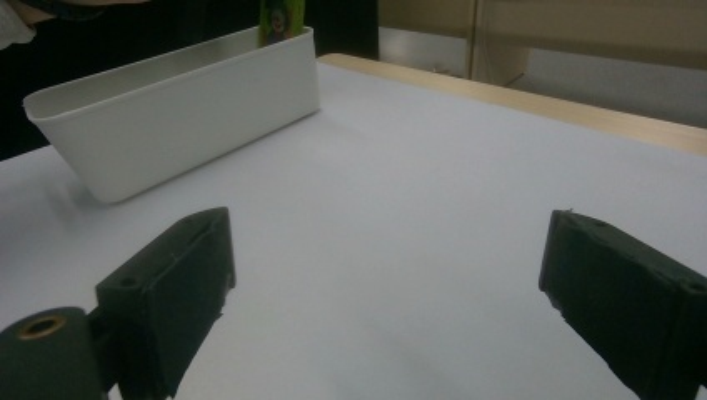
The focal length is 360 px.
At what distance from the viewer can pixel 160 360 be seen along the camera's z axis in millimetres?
61

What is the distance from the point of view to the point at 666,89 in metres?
1.807

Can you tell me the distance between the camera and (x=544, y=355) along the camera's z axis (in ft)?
0.623

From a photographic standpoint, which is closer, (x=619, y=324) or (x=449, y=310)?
(x=619, y=324)

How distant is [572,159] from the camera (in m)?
0.320

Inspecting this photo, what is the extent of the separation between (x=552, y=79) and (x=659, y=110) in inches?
21.74

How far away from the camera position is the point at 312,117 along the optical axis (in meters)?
0.440

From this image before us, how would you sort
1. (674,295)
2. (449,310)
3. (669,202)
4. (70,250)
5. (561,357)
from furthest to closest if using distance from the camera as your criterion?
(70,250), (669,202), (449,310), (561,357), (674,295)

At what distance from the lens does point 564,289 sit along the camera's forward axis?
8.6 cm

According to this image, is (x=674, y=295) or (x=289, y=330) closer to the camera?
(x=674, y=295)

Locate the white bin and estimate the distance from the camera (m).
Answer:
(175,92), 0.327 m

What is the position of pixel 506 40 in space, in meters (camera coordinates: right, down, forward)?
(0.677, -0.703, 1.592)

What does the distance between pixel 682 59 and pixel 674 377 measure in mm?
1644

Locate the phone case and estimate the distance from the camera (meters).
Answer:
(279, 20), 0.408 meters

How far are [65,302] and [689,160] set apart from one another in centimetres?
49.5

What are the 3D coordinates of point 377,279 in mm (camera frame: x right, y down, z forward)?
(17, 53, 242)

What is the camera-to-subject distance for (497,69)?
1896 millimetres

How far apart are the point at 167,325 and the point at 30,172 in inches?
19.12

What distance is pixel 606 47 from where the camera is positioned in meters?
1.349
